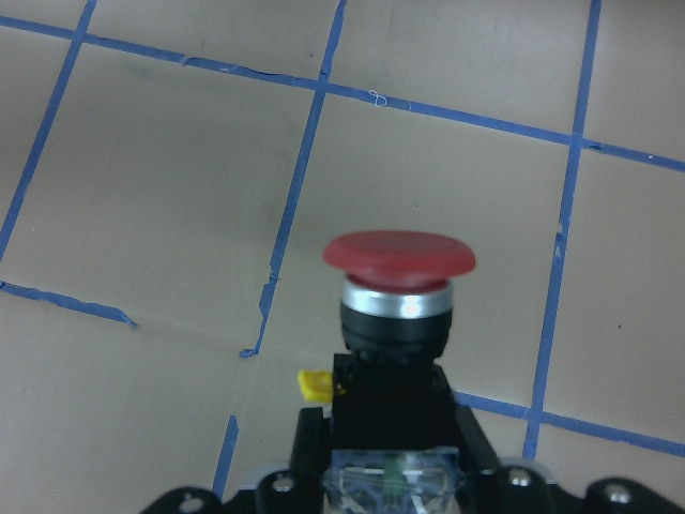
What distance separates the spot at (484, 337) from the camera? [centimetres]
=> 41.3 centimetres
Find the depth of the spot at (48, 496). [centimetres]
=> 39.1 centimetres
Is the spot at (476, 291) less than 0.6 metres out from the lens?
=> yes
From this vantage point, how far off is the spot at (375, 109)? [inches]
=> 17.1 inches
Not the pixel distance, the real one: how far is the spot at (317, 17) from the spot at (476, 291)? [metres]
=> 0.279 metres
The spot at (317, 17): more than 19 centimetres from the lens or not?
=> yes
